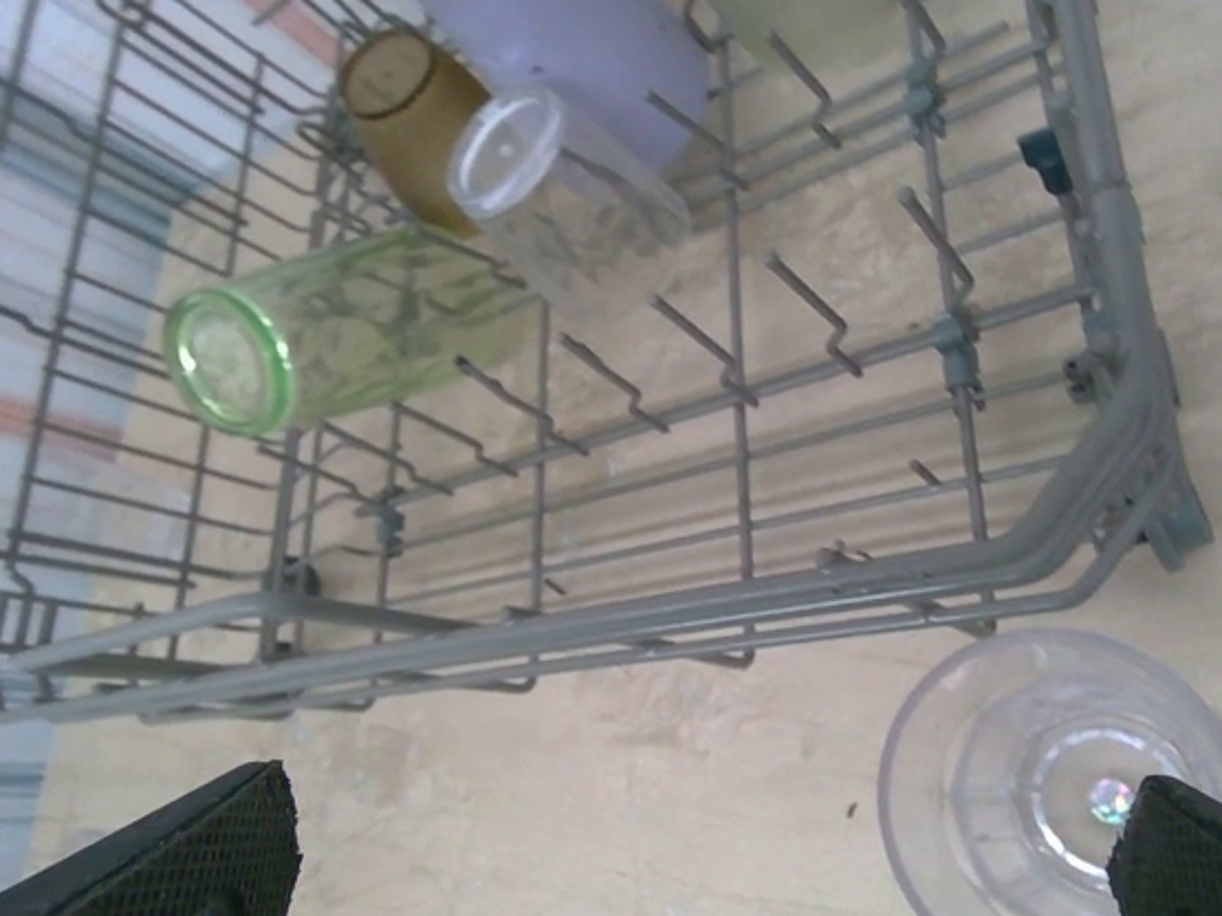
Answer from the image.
Measure the width of the translucent green tumbler located at [359, 324] from the image.
7.2 cm.
In the real world, how long is the translucent green tumbler located at [359, 324]?
16.3 cm.
Report the point-to-point distance between the translucent green tumbler located at [359, 324] and the dish rack located at [884, 417].
23.0 cm.
